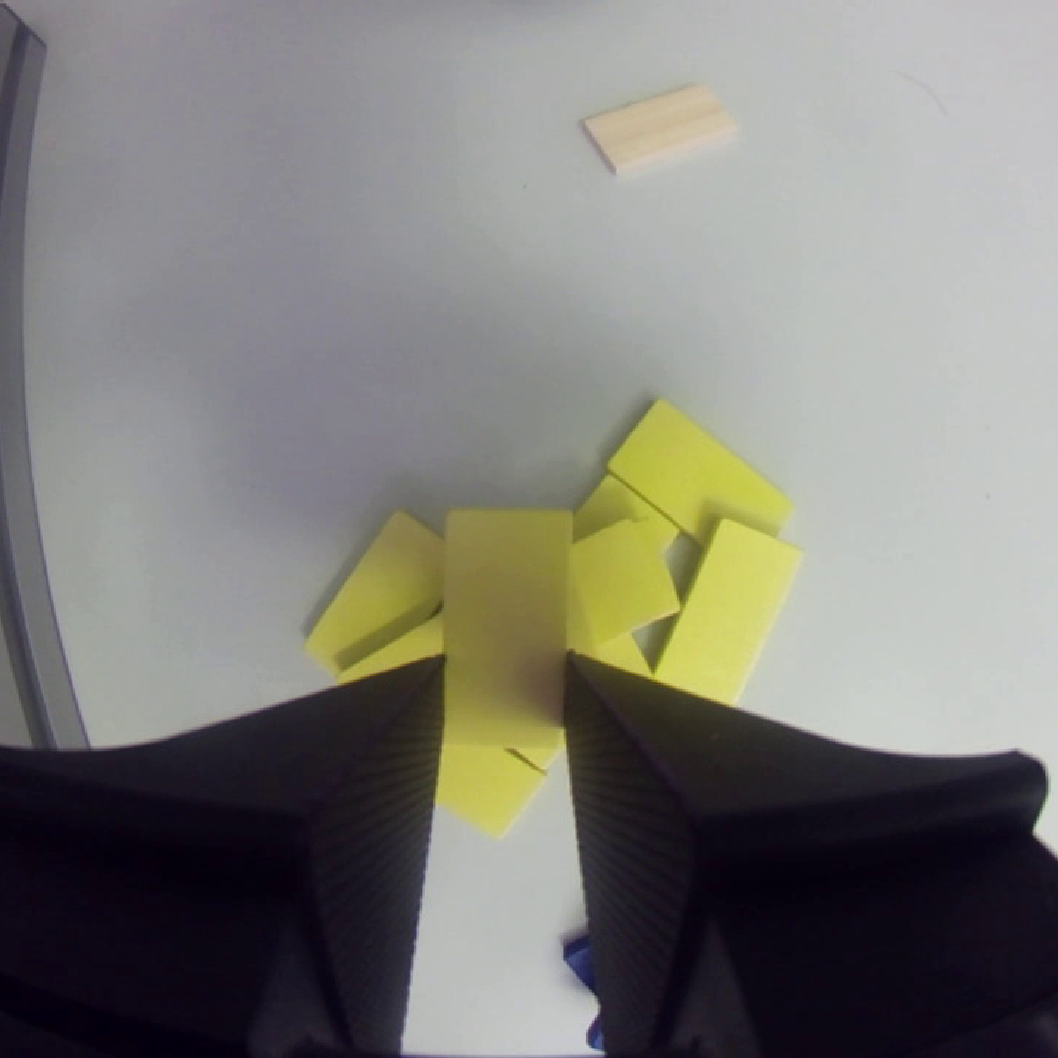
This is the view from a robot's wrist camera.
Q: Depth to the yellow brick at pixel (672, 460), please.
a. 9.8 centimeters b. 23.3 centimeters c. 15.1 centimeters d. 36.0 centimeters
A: c. 15.1 centimeters
